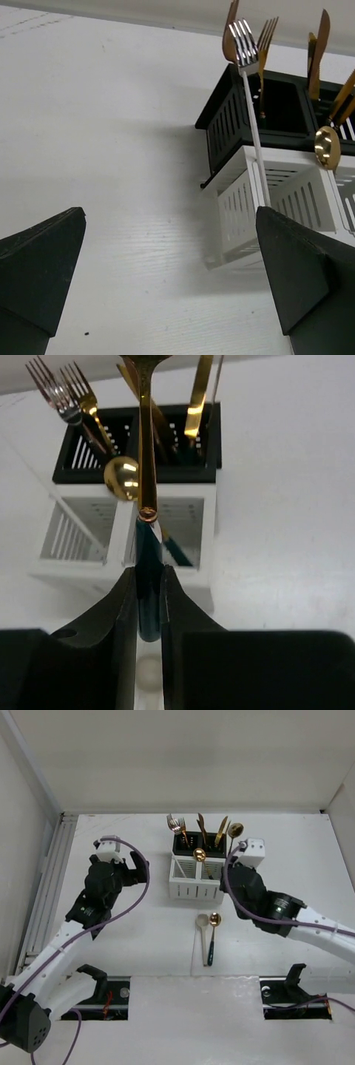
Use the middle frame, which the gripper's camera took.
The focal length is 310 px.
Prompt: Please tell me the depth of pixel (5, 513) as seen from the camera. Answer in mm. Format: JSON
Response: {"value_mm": 503}

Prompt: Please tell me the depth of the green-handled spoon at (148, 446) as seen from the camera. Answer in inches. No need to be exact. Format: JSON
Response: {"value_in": 5}

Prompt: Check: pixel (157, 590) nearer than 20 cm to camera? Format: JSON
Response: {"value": true}

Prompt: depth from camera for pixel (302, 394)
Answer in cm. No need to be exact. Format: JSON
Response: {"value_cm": 50}

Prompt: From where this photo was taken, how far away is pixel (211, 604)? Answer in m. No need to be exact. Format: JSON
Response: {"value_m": 0.36}

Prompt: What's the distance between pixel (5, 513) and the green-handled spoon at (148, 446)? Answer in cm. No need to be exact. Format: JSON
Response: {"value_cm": 47}

